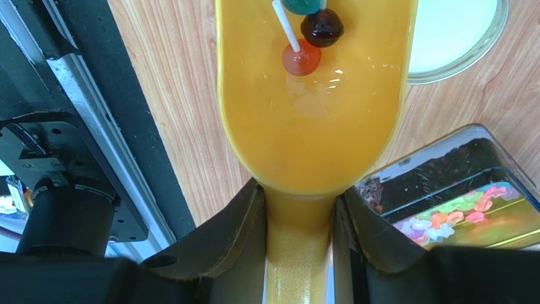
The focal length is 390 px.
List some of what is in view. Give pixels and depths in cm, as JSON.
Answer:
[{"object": "round white lid", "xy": [458, 20], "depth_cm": 22.7}, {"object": "yellow scoop", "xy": [315, 119], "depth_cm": 12.5}]

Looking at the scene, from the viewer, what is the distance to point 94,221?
32.3 centimetres

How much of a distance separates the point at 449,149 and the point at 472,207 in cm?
13.3

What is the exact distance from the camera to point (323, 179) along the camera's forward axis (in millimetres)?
122

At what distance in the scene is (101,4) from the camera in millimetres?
237

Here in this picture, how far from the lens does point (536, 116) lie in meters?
0.30

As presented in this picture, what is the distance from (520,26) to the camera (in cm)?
23.4

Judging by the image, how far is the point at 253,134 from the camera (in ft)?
0.41

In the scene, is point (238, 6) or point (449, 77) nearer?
point (238, 6)

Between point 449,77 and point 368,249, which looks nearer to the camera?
point 368,249

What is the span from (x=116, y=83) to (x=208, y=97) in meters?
0.07

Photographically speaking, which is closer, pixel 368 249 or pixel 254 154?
pixel 368 249

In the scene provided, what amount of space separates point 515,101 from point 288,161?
0.834 ft

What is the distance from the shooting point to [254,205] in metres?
0.11

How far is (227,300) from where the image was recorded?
0.07m

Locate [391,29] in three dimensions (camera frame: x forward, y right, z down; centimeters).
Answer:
(11.2, 3.6, -3.6)

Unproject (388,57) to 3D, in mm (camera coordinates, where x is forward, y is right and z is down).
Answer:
(116, 36, -29)

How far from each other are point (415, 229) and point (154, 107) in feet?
1.01
